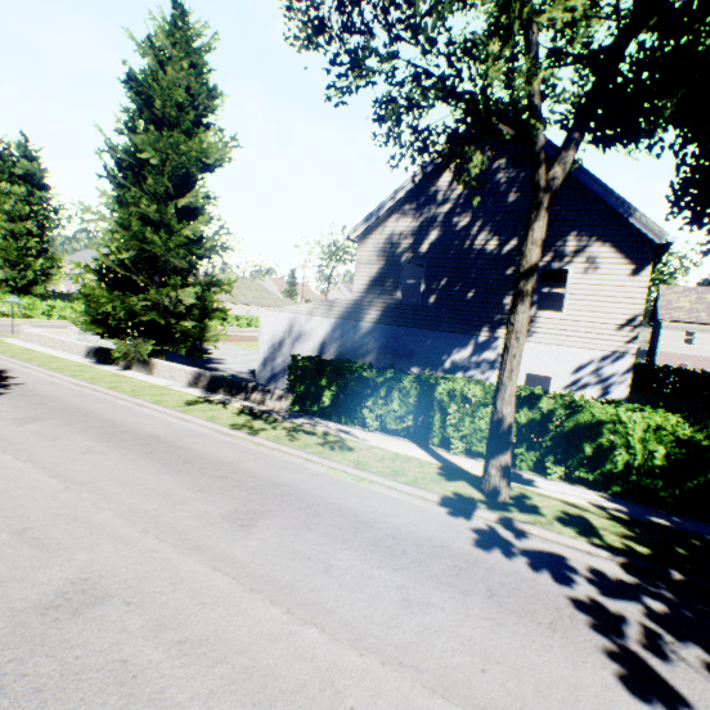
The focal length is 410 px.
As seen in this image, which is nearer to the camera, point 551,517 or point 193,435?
point 551,517

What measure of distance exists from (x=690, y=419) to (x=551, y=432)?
311 centimetres

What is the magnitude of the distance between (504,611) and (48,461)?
9.25m

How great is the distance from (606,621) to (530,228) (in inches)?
276

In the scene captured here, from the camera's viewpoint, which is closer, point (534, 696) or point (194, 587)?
point (534, 696)

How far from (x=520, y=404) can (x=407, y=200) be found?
913 cm

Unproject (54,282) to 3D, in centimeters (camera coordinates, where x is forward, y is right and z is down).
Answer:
(6681, -4726, -1142)

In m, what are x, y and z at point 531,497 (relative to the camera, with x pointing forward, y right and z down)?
(9.23, 4.06, 3.26)

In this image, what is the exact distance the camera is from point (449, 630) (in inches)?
199

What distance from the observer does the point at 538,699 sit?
421 cm

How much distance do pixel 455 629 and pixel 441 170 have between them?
14466 millimetres

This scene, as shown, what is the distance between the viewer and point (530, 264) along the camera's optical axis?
8523mm

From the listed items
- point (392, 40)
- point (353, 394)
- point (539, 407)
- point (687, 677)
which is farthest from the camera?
point (353, 394)

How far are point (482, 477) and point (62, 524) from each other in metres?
7.92

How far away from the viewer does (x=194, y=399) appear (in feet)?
49.5

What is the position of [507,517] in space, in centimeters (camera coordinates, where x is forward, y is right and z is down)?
(808, 306, 326)

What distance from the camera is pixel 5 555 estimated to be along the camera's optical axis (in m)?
5.75

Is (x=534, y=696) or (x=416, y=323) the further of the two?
(x=416, y=323)

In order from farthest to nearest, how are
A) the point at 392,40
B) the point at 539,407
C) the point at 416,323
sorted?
the point at 416,323 > the point at 539,407 > the point at 392,40

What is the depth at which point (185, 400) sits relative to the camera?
14.8 meters

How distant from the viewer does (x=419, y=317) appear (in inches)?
619

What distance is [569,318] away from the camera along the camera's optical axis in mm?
13077

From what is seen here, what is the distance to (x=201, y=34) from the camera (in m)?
19.0
